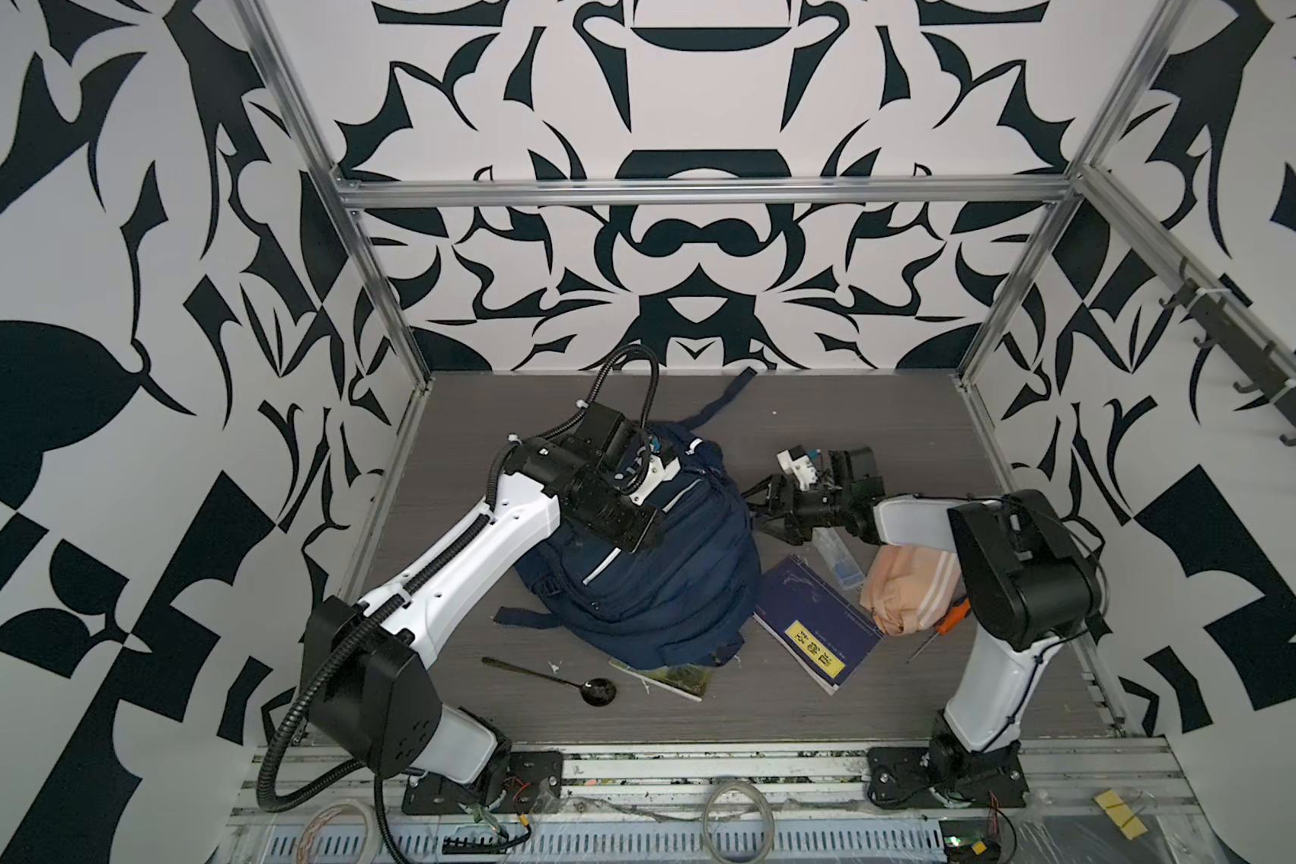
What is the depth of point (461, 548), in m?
0.479
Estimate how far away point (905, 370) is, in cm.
128.2
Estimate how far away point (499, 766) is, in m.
0.660
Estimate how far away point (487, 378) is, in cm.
127.2
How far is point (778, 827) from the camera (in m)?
0.721
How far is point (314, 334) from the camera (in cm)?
92.5
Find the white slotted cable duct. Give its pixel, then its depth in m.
(827, 839), 0.717 m
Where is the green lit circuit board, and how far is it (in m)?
(972, 848), 0.713 m
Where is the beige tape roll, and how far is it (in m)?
(306, 840), 0.704 m
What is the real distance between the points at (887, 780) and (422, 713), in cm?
60.7
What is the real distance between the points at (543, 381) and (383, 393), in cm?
31.0
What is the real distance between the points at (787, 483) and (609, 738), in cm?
44.3
